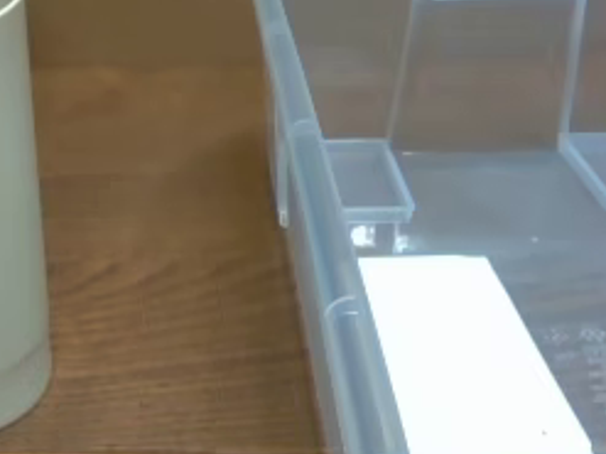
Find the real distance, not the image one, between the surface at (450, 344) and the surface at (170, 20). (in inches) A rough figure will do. 14in
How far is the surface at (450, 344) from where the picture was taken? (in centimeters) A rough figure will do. 35cm
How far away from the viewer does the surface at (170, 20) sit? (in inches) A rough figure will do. 23in
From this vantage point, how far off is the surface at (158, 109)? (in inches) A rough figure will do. 21in
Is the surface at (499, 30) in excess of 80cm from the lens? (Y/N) N
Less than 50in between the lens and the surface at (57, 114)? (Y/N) Y
